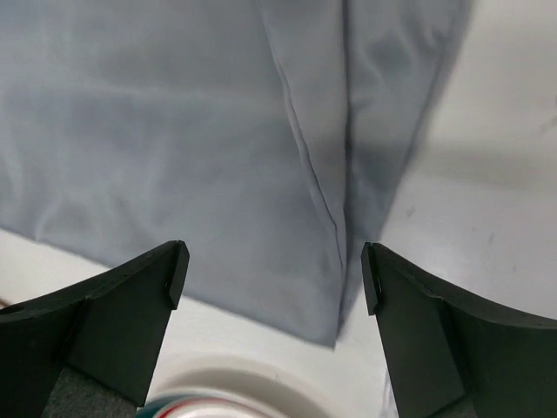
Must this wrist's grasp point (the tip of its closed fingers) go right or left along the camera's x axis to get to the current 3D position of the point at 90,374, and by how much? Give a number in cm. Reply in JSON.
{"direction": "left", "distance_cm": 4.2}

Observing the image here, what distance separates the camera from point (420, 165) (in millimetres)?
189

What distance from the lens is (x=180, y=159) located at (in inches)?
8.80

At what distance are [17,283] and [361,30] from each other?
0.345 metres

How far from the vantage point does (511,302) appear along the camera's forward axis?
0.200 m

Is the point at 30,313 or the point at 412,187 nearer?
the point at 30,313

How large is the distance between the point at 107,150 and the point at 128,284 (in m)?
0.165

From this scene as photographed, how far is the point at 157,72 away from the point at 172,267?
0.133 metres

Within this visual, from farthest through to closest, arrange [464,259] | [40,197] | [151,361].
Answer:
[40,197] > [464,259] > [151,361]

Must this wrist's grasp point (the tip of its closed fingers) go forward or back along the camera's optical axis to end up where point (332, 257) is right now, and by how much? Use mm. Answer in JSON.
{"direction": "forward", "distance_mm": 69}

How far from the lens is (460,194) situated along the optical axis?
0.189 metres

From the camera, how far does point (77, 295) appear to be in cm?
8.7

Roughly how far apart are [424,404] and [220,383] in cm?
22.7

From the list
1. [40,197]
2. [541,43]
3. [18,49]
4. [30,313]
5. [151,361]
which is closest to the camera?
[30,313]

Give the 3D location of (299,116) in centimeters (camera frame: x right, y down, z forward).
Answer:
(0.8, -5.2, 19.7)

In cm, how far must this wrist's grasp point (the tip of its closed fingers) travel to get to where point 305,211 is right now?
6.9

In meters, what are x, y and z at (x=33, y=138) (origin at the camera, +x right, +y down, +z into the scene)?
(-0.186, -0.050, 0.248)

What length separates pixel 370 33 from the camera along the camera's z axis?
0.175 metres

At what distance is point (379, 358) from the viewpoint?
0.232 metres

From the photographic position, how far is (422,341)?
0.090 meters

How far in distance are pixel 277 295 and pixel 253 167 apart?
0.089 meters

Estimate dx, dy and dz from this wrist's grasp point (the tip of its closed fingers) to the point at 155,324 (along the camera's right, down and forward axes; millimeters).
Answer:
(-41, 23, -27)

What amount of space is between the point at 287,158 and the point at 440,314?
143mm

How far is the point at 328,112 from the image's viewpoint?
7.58 inches

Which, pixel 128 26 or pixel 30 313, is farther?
pixel 128 26

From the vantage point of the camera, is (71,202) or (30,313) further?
(71,202)

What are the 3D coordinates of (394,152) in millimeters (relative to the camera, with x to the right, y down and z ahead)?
(60, -30, 190)
